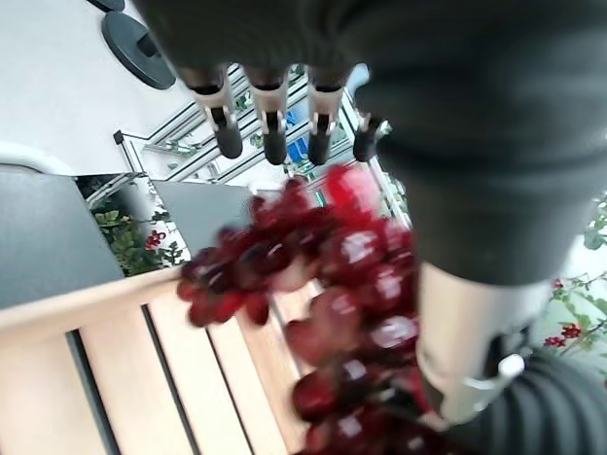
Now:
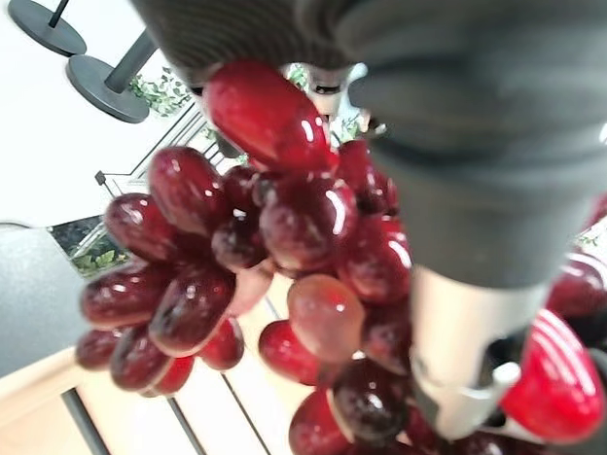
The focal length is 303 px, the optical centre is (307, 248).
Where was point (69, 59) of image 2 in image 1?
[106, 15]
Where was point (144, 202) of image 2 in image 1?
moved
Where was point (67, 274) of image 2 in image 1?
[86, 222]
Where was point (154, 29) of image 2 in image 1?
on the gripper
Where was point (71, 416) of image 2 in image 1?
[73, 354]
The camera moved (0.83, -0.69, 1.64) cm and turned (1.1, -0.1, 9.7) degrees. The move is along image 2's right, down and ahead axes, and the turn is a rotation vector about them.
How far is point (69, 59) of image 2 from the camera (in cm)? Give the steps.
Match in image 1: (106, 15)
Lens distortion: small
Without the rotation = (106, 15) rotated by (-1.1, 0.1, -9.7) degrees = (74, 61)
Disparity in x = 74 - 69 = 5 px, too small to triangulate
Depth by eye ≈ 155.0 cm
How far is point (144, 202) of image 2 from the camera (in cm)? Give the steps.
Match in image 1: it moved, so can't triangulate
Depth by eye ≈ 10.2 cm
